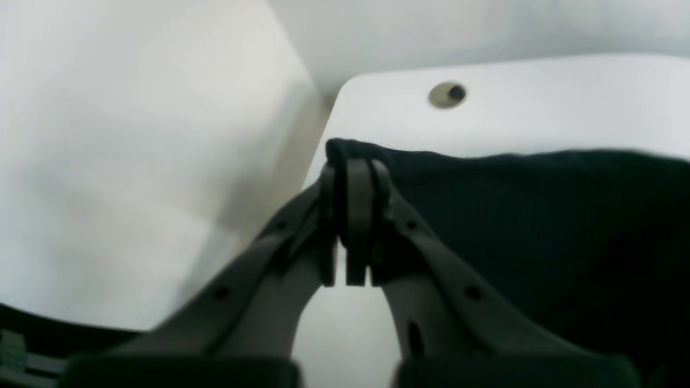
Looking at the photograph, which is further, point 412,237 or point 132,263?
point 132,263

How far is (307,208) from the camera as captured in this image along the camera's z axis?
0.093 metres

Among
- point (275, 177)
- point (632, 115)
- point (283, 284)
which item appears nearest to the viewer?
point (283, 284)

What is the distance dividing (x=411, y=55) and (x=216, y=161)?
0.465 metres

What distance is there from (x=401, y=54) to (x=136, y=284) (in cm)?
67.5

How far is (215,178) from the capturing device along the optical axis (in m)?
0.609

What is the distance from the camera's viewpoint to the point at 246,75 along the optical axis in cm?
63.8

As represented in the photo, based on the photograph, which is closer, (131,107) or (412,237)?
(412,237)

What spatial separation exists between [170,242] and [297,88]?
1.571ft

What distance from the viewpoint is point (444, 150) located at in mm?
470

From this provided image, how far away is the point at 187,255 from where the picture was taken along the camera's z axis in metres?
0.573

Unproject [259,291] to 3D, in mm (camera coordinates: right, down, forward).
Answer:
(-20, 21, 65)

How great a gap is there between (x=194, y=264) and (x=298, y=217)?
594 millimetres

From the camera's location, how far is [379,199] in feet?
0.313

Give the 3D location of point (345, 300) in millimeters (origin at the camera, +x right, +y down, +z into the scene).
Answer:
(-7, 145, 412)

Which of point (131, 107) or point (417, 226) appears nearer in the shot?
point (417, 226)

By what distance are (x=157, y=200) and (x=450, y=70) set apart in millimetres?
588

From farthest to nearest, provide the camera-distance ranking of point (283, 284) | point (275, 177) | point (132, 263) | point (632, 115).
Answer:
point (275, 177), point (132, 263), point (632, 115), point (283, 284)

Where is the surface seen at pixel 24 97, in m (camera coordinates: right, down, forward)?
(-0.417, -0.128, 0.365)

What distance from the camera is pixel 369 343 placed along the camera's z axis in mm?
373

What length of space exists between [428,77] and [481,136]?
0.588ft

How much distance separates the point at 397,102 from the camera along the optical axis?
56.0 cm

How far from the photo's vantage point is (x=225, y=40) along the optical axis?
1.908 feet
